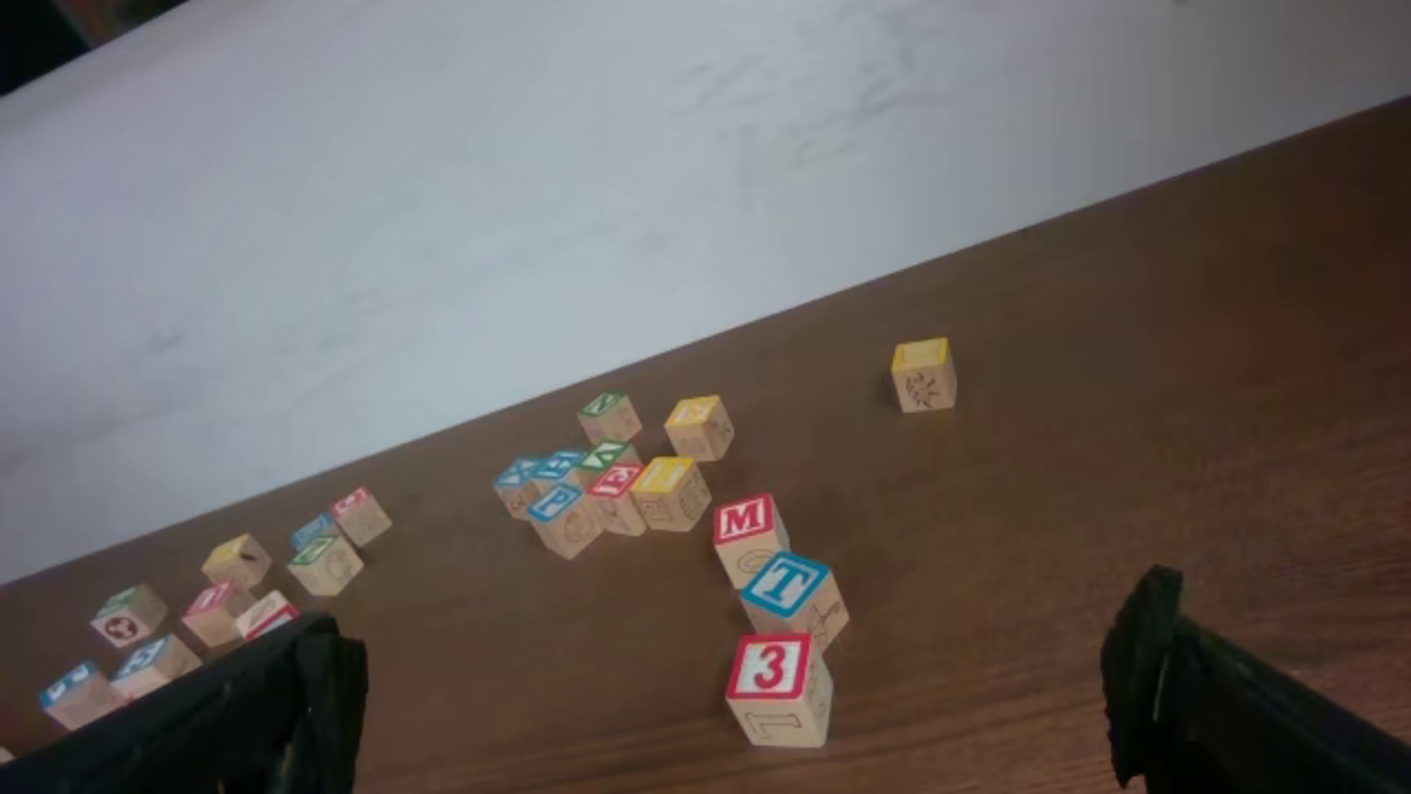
Operator: If this photo were flipped upside down, would the yellow block at (918, 353) appear below the cube at (790, 596)?
Robot: Yes
Operator: For someone standing behind the camera and looking the same way, is the yellow block at (918, 353) to their left or right?
Robot: Right
Operator: When handing tools across in bottom-to-top image order, which of the yellow block at (918, 353) or the cube at (790, 596) passes over first?
Robot: The cube
Operator: Suppose the image is cut in two down the middle and only the left piece is saved. Is the yellow block at (918, 353) in the saved piece?
Robot: No
